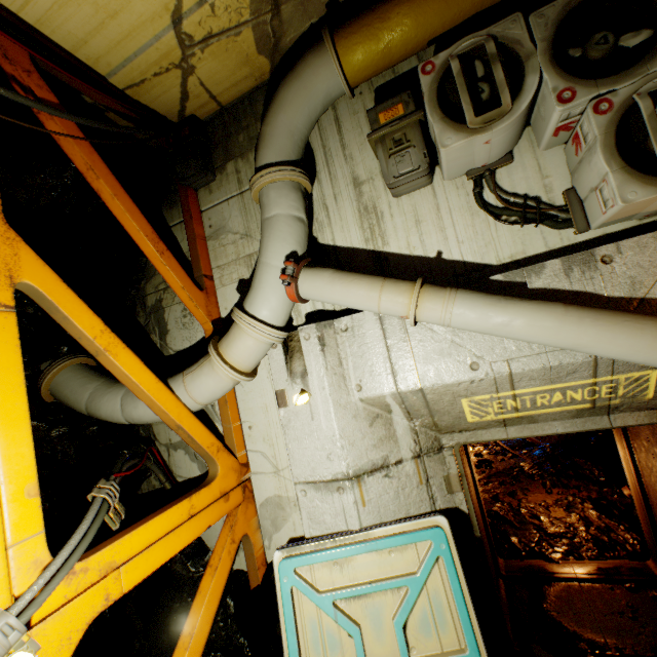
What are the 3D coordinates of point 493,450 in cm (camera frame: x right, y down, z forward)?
(462, 341, 921)

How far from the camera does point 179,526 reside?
10.2 feet

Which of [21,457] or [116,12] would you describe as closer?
[21,457]

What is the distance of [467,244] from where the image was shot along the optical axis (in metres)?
3.22

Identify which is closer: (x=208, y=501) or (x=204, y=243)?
(x=208, y=501)

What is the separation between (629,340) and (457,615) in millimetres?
2522

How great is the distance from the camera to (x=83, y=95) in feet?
12.2

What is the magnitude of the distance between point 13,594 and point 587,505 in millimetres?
7488

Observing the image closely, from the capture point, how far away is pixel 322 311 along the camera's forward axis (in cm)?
380

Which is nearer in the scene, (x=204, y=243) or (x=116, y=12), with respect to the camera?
(x=116, y=12)

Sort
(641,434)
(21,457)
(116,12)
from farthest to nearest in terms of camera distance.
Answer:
(641,434) > (116,12) > (21,457)

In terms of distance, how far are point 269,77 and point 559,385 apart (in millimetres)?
4628

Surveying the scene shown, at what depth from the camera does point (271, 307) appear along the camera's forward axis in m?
3.29

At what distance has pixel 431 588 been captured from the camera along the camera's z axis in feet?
9.12

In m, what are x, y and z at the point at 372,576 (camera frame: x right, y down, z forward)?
(0.38, 2.15, 2.85)

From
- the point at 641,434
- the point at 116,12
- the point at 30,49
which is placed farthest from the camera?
the point at 641,434

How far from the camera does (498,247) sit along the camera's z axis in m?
3.12

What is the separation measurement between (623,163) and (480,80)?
1269mm

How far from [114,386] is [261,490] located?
2132 millimetres

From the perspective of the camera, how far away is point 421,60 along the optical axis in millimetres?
3396

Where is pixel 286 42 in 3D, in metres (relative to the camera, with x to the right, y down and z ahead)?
(-0.46, -3.16, 3.63)

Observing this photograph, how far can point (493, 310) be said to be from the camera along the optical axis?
101 inches

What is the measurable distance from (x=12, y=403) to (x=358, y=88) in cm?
426
